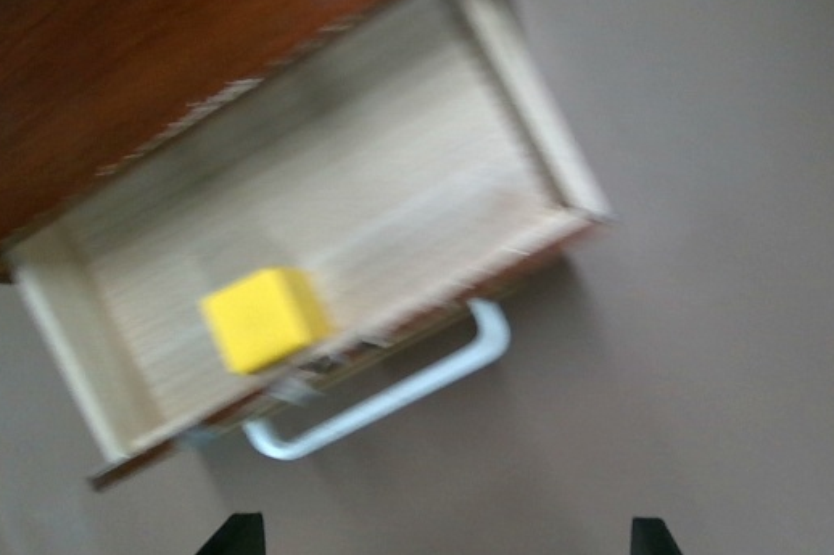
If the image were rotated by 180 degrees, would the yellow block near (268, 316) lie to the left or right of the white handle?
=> right
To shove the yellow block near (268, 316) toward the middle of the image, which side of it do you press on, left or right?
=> left
